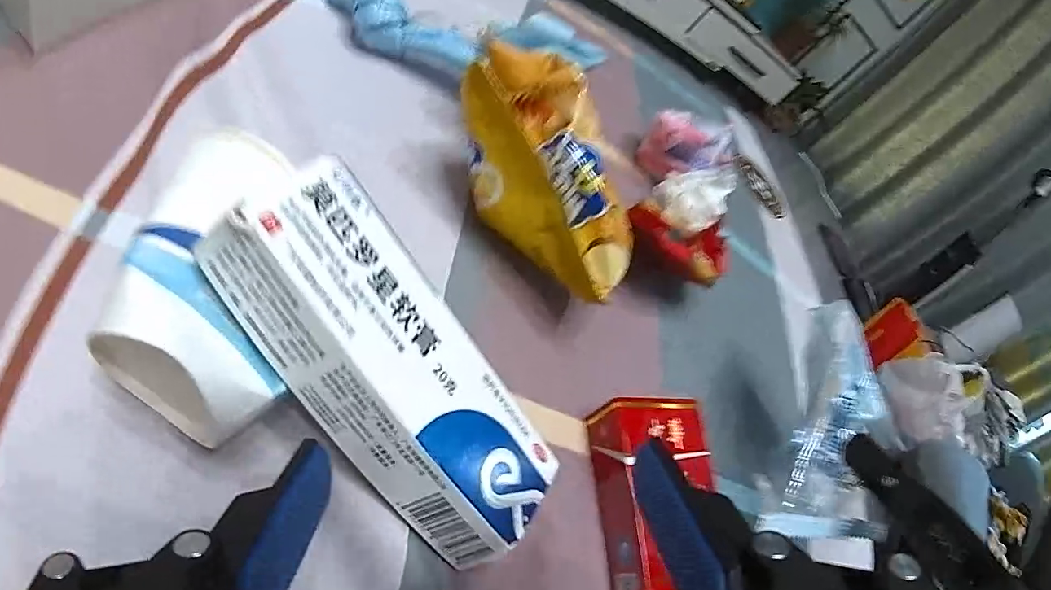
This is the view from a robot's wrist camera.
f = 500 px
**If you convert top-origin pixel y to y-up coordinates using y' = height - y, which has the smaller y', the red packet at (624,423) or the yellow packet at (543,191)?**
the red packet

**Cutting away the image from the top down, is the red packet at (624,423) gone before the yellow packet at (543,191)?**
no

